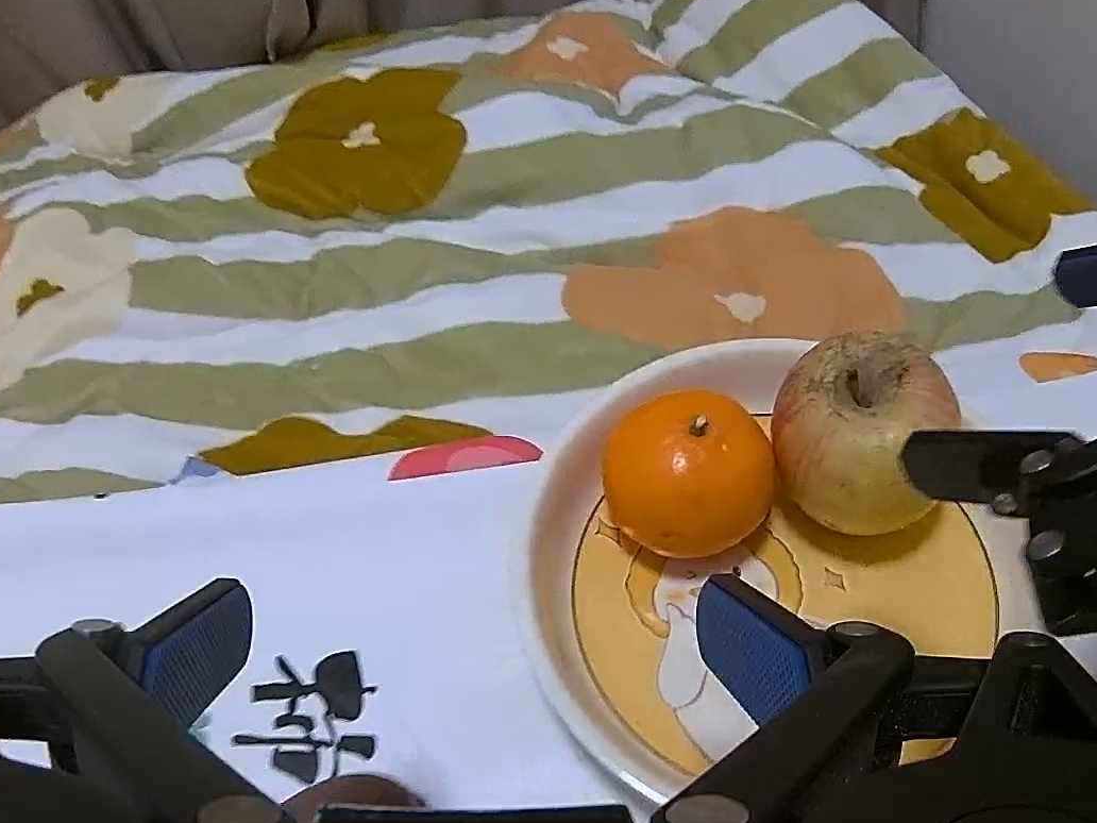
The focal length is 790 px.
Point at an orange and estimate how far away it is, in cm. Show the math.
Position in the image: (688, 474)
Endpoints: (680, 390), (698, 557)
Size in pixels = √((698 - 680)² + (557 - 390)²) = 168 px
Physical size ≈ 5.7 cm
Distance = focal length × physical size / size in pixels = 790 × 5.7 / 168 = 26.8 cm
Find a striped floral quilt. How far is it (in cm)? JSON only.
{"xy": [326, 267], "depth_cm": 73.7}
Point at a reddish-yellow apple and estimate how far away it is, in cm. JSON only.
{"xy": [863, 448], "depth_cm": 23.4}
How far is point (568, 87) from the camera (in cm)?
81.6
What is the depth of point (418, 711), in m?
0.258
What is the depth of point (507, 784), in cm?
23.6
